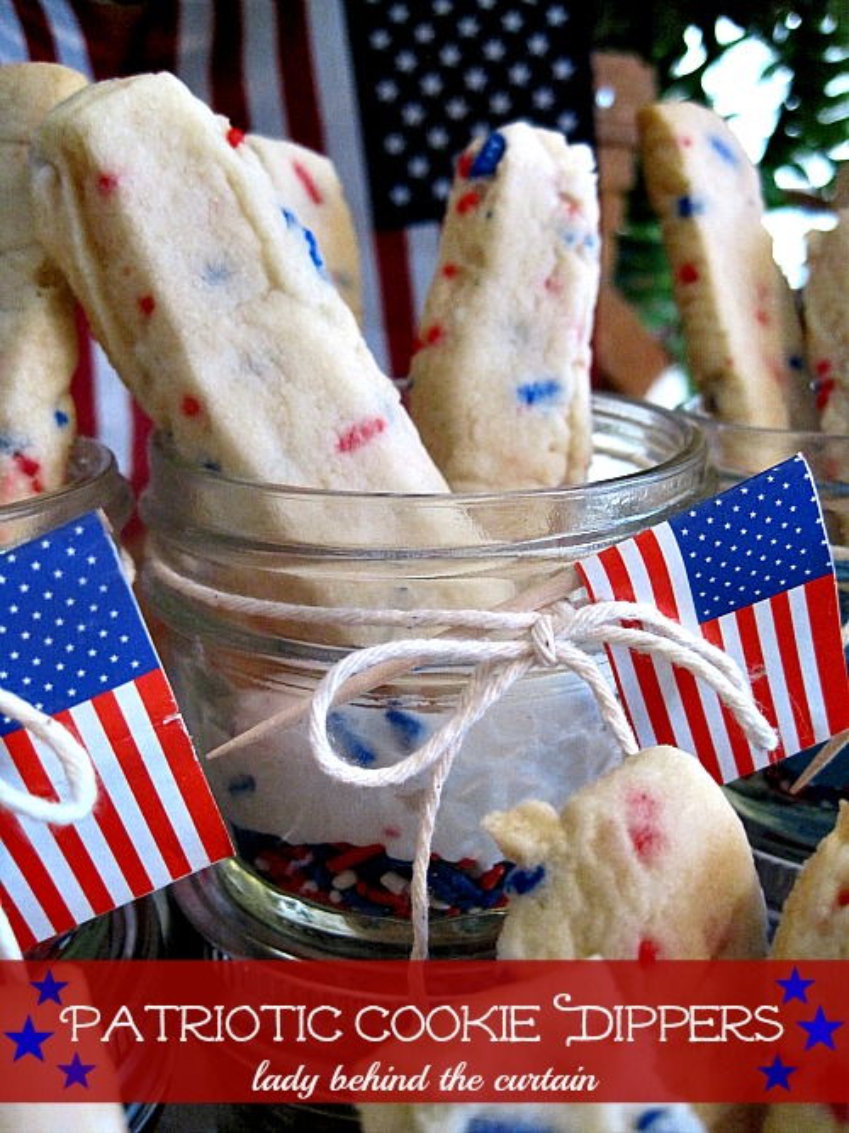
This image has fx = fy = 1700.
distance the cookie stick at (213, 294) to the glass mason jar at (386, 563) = 3.9 centimetres
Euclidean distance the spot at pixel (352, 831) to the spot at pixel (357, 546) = 3.5 centimetres
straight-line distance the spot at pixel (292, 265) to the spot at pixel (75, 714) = 6.5 centimetres
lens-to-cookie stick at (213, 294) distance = 20.7 centimetres
